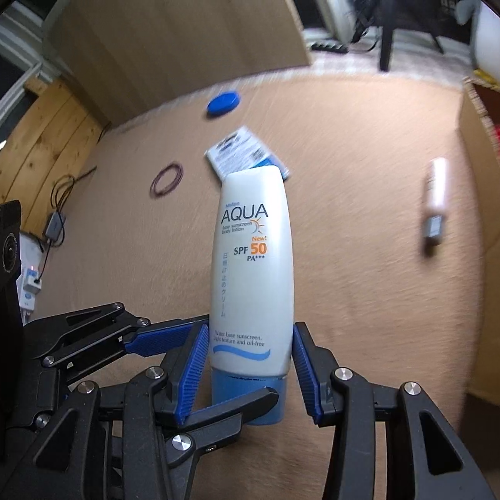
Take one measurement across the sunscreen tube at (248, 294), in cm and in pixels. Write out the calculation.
Real size ≈ 4.3 cm
Opposite edges: (211, 293), (294, 296)
Size in the image = √((294 − 211)² + (296 − 293)²) = 83 px
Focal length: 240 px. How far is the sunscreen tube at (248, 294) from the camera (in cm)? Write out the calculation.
Depth = focal length × real size / size in the image = 240 × 4.3 / 83 = 12.4 cm
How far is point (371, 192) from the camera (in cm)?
17.1
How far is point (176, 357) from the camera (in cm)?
9.1
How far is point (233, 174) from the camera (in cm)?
13.9
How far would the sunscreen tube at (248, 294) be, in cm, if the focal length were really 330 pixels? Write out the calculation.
Depth = focal length × real size / size in the image = 330 × 4.3 / 83 = 17.1 cm
